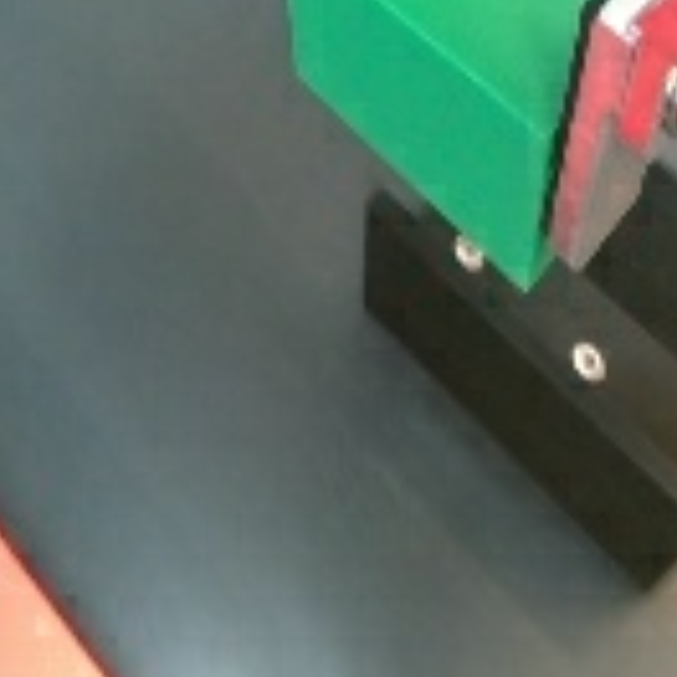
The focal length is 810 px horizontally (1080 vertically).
Depth to the surface at (561, 387), please. Answer: 225 mm.
distance from camera to the surface at (500, 228)? Answer: 145 mm.
How far from the surface at (397, 161) is the surface at (500, 228)? Answer: 26 mm.
Let me know the depth of the surface at (397, 161). Answer: 161 mm.
Is the surface at (612, 551) less than 200 mm out from the lens? Reply YES or NO. Answer: NO.
which one is more distant the surface at (69, 33) or the surface at (356, 105) Answer: The surface at (69, 33).
